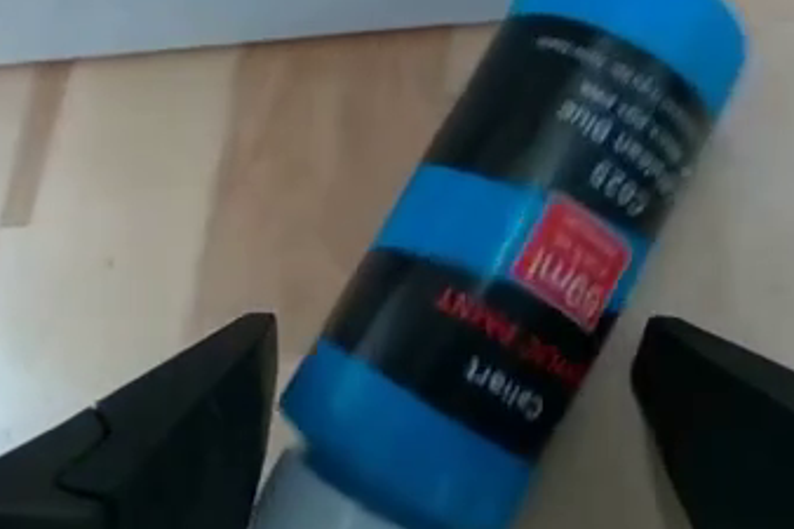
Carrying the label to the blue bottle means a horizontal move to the left in the frame.
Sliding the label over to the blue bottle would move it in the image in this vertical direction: down.
